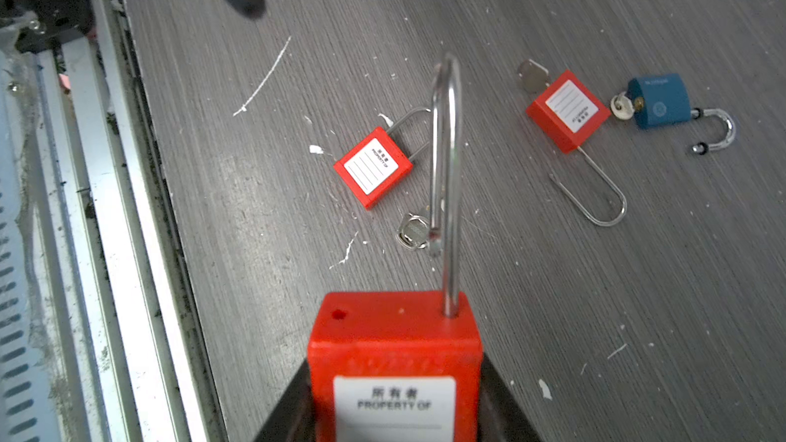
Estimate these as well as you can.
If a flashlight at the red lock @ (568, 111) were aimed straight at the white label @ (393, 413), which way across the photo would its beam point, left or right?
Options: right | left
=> left
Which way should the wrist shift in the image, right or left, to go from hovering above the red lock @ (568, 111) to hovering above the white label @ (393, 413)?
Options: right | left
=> left
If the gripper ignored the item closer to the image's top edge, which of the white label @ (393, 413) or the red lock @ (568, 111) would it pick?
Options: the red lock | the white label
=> the white label
